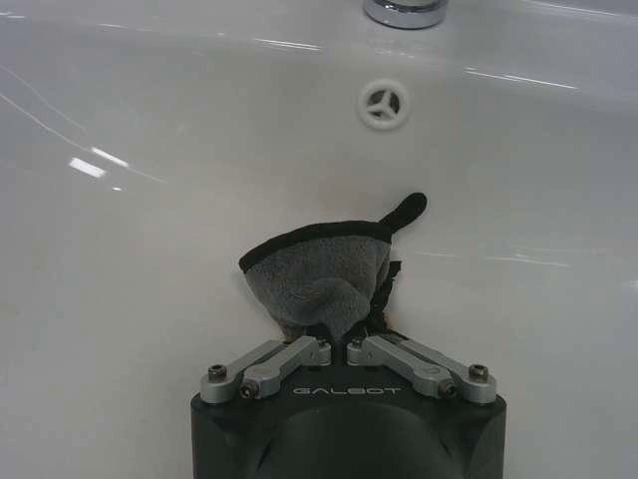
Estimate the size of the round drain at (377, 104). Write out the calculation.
True size ≈ 2.7 cm
Opposite edges: (358, 104), (409, 104)
Apparent size = 409 − 358 = 51 px
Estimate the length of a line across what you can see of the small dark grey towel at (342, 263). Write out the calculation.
True size ≈ 5.4 cm
Opposite edges: (329, 222), (362, 320)
Apparent size = √((362 − 329)² + (320 − 222)²) = 103 px
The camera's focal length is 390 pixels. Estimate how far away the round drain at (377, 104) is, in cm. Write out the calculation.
Distance from the camera = focal length × true size / apparent size = 390 × 2.7 / 51 = 20.6 cm
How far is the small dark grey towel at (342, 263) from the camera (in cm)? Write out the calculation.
Distance from the camera = focal length × true size / apparent size = 390 × 5.4 / 103 = 20.4 cm
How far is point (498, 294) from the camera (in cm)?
23.4
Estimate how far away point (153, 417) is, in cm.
20.6
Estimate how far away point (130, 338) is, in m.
0.23
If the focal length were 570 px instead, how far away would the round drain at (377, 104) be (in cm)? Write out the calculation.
Distance from the camera = focal length × true size / apparent size = 570 × 2.7 / 51 = 30.2 cm
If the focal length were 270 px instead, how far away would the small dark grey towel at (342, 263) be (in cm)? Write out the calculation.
Distance from the camera = focal length × true size / apparent size = 270 × 5.4 / 103 = 14.2 cm
